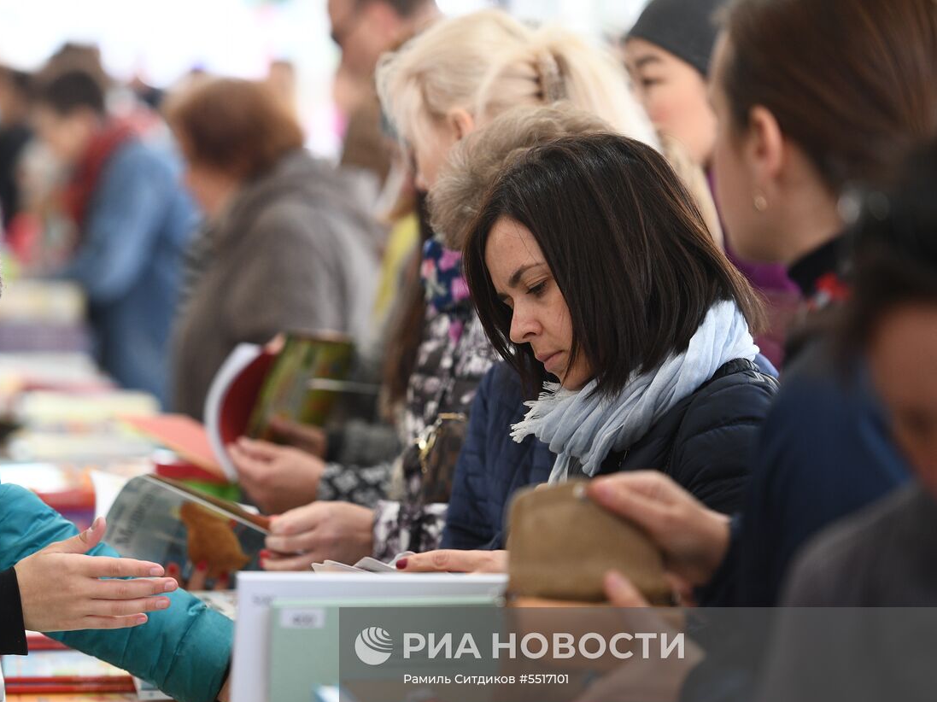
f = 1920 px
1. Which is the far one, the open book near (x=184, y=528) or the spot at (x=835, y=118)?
the open book near (x=184, y=528)
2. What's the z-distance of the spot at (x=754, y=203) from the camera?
177 cm
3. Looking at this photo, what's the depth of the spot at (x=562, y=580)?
170 cm
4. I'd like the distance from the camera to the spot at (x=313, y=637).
174 cm
